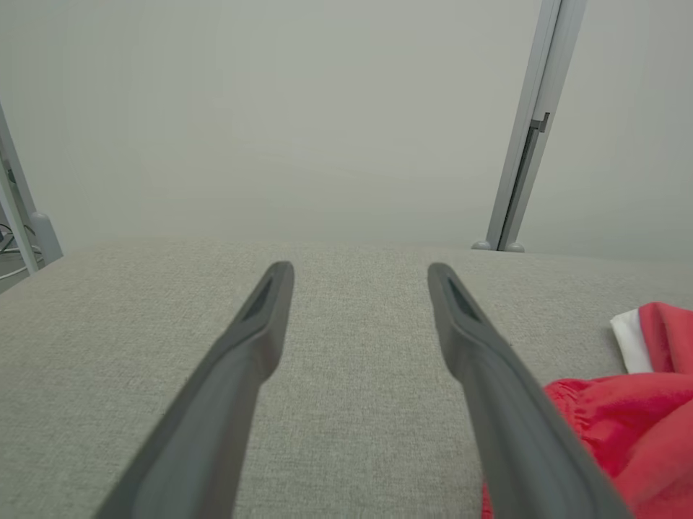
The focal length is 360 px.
### Depth of pixel x=400, y=279 minus depth of pixel x=516, y=372?
~30.0 cm

### Straight-line distance, pixel x=644, y=135 to pixel x=541, y=344?
~59.0 cm

### Which one is deeper in the image, pixel x=278, y=396 or pixel x=644, y=135?
Pixel x=644, y=135

